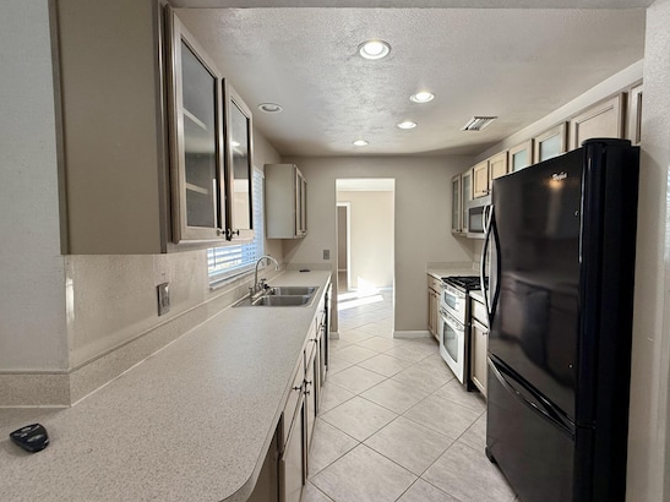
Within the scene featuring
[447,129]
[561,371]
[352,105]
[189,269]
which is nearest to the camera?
[561,371]

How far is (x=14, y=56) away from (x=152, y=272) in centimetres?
84

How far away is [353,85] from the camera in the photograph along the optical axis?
207 centimetres

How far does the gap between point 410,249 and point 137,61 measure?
366 cm

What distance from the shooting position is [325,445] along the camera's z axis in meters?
2.15

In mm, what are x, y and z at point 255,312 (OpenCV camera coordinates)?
(-515, 407, 2187)

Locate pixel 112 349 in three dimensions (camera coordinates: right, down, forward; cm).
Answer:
(-81, 36, 124)

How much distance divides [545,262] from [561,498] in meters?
0.98

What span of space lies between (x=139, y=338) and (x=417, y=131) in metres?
2.77

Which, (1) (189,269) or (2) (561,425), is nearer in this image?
(2) (561,425)

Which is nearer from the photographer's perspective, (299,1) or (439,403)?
(299,1)

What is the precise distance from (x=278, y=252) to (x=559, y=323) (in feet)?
10.4

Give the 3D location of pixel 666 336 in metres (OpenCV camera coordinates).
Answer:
(1.14, 0.29, 1.05)

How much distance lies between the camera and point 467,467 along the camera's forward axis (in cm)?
192

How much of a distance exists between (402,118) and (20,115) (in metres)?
2.35

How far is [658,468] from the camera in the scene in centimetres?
108

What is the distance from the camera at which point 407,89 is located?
2.13 m

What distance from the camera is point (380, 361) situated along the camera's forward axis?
3.51 meters

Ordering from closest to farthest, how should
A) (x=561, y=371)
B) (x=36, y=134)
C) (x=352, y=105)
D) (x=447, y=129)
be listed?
(x=36, y=134)
(x=561, y=371)
(x=352, y=105)
(x=447, y=129)

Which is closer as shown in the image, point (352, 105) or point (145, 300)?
point (145, 300)

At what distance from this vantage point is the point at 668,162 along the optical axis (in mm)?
1041

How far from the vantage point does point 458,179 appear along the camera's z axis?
3.89 m

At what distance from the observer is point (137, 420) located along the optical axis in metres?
0.97
